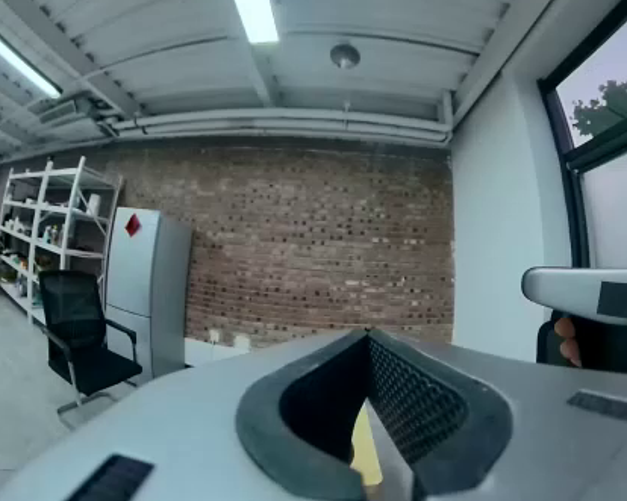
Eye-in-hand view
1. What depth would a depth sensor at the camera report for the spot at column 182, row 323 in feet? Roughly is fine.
7 feet
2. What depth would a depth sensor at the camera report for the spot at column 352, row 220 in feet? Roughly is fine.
7 feet
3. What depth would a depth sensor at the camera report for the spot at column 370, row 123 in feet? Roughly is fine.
6 feet
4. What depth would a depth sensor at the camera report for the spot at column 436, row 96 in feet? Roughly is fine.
5 feet
